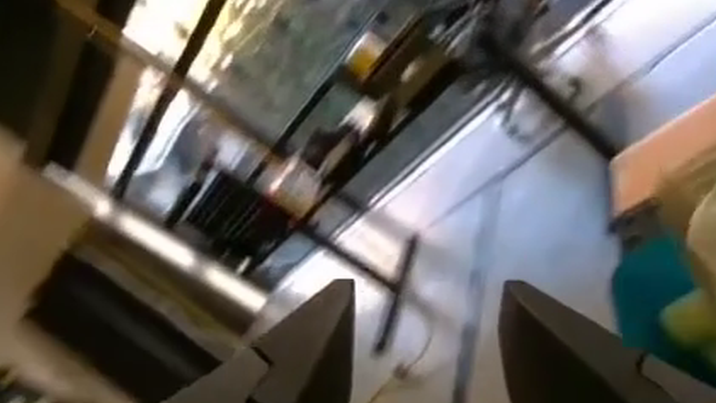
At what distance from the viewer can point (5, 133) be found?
165.83 inches

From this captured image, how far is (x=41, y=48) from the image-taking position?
3.721 metres

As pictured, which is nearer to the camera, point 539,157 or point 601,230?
point 601,230

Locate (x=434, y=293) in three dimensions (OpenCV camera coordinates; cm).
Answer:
(35.6, 42.6, 253.6)

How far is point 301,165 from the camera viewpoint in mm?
2198

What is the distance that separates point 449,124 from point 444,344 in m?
1.664

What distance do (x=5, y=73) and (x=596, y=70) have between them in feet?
12.474

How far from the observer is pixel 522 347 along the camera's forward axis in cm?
8.8

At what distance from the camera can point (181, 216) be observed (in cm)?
235.4

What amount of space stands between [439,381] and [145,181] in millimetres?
3186

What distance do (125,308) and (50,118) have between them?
4.991 feet

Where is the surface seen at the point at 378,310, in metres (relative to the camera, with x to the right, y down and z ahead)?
(0.111, 0.581, 2.930)

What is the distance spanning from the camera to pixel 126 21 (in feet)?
11.813

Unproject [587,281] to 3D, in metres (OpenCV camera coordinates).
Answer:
(0.728, 0.254, 1.707)

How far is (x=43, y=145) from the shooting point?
4207 millimetres

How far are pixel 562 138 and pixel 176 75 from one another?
2590 mm

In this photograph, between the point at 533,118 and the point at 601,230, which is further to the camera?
the point at 533,118

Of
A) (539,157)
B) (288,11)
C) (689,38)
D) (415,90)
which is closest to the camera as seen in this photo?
(415,90)

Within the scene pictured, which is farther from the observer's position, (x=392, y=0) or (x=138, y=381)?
(x=138, y=381)

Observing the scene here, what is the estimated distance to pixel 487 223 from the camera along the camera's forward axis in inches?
99.04

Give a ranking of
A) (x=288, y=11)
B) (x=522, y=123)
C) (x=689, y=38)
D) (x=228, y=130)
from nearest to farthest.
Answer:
(x=689, y=38) → (x=522, y=123) → (x=288, y=11) → (x=228, y=130)

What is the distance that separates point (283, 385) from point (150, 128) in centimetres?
432.9

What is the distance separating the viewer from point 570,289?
1.755m
